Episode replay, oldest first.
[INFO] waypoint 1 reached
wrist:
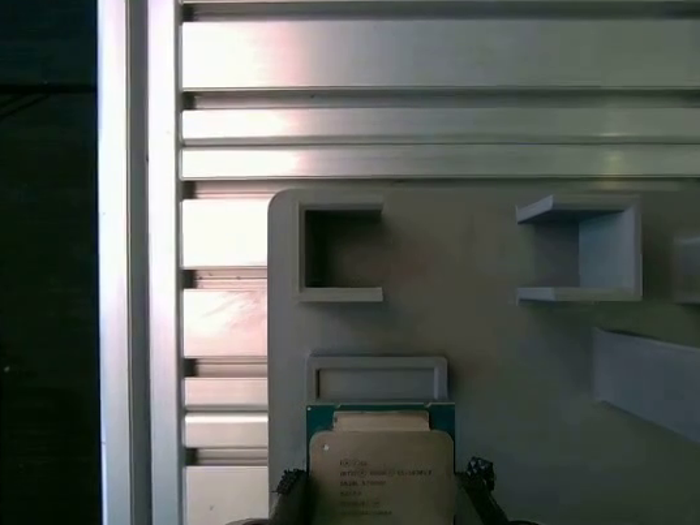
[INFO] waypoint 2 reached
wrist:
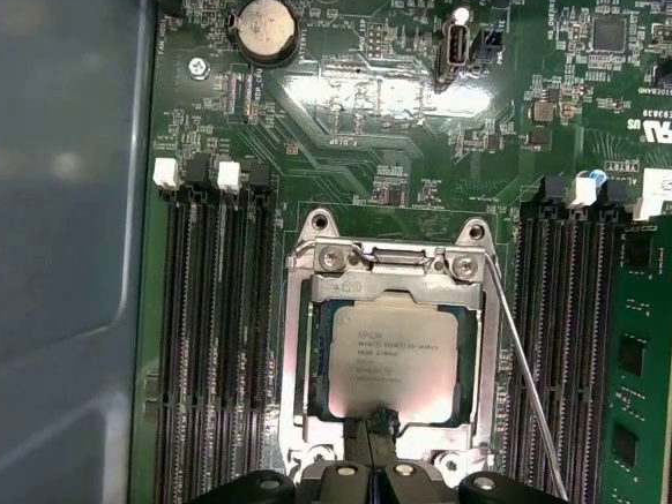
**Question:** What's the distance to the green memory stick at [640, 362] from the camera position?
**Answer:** 143 millimeters

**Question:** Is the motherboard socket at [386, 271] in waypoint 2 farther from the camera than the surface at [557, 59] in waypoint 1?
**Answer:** no

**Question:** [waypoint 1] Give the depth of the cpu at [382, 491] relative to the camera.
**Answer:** 152 millimeters

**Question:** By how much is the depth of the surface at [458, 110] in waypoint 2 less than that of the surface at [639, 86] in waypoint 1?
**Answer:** 67 millimeters

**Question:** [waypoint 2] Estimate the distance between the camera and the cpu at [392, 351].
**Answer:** 157 millimeters

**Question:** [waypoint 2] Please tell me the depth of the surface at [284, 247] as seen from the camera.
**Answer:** 164 millimeters

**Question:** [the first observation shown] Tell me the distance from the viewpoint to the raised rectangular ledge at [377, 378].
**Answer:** 210 millimeters

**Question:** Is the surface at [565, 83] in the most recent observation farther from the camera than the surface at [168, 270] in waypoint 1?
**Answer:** no

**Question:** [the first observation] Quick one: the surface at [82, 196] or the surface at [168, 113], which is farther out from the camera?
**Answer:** the surface at [82, 196]

